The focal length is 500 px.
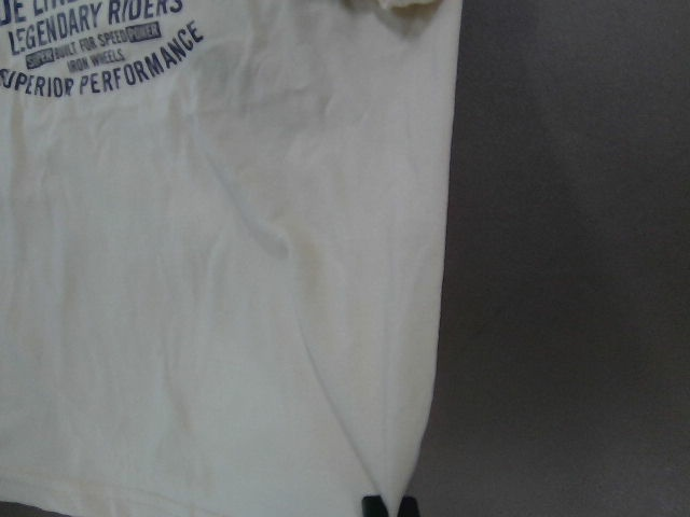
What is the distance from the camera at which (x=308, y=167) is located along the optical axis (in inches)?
8.86

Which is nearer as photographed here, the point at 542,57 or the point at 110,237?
the point at 542,57

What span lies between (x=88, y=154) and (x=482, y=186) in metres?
0.198

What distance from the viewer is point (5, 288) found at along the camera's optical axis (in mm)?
278

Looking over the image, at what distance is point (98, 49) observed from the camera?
0.824 feet

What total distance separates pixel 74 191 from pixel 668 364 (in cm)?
28.8

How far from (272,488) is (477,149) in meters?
0.184

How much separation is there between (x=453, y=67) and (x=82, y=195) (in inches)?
7.71

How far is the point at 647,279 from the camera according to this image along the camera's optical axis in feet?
0.638

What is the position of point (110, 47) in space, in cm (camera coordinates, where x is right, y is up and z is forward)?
(-11.8, 10.5, 24.9)

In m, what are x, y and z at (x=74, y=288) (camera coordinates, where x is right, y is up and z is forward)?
(-0.145, -0.017, 0.265)

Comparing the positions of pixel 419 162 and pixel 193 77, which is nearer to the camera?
pixel 419 162

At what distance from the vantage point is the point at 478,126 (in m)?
0.207

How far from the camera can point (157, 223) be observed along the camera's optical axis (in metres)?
0.249

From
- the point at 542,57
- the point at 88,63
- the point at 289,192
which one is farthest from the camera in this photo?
the point at 88,63

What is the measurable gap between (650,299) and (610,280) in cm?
1.6

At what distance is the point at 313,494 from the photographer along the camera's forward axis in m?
0.233

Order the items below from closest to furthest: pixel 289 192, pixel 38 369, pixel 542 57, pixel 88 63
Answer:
pixel 542 57 → pixel 289 192 → pixel 88 63 → pixel 38 369

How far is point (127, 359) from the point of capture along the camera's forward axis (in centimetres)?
25.9

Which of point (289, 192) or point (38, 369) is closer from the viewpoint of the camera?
point (289, 192)

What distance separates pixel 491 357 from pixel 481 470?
0.051m

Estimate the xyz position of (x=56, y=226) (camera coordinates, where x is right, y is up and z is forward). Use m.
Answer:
(-0.155, 0.016, 0.266)

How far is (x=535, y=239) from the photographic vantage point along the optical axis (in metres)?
0.204
